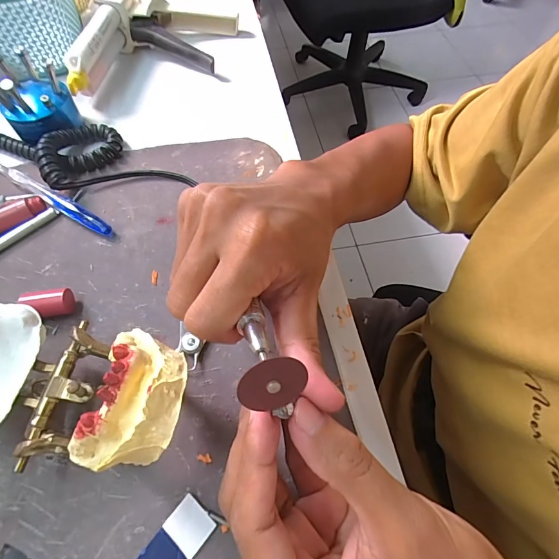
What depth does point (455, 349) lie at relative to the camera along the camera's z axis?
31.7 centimetres

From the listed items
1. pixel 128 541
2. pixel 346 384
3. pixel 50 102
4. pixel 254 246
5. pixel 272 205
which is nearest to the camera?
pixel 254 246

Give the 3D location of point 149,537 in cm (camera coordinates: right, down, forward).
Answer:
(-6.6, 12.9, 19.1)

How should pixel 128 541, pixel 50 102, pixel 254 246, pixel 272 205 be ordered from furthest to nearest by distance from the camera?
pixel 50 102, pixel 128 541, pixel 272 205, pixel 254 246

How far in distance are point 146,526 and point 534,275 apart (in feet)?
0.860

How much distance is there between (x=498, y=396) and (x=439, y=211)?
16.9 cm

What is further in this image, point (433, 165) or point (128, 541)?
point (433, 165)

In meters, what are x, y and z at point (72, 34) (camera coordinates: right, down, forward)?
(-0.217, -0.256, 0.343)

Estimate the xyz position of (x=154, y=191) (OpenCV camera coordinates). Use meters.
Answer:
(-0.106, -0.074, 0.293)

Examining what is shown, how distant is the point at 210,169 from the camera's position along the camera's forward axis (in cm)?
30.7

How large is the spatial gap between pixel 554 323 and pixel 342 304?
0.118 m

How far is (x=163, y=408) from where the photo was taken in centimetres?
15.2

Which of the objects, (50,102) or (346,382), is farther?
(50,102)

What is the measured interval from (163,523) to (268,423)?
0.104 metres

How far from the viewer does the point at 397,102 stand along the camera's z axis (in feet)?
4.918

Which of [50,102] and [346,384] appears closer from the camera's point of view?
[346,384]

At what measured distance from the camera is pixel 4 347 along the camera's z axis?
0.195m

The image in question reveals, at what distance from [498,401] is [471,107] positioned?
0.231 metres

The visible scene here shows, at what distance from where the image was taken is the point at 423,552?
136mm

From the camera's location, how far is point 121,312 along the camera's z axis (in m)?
0.244

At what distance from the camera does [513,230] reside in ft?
0.899

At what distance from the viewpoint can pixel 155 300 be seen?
0.250 meters

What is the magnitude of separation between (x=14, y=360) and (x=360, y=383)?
20.0 cm
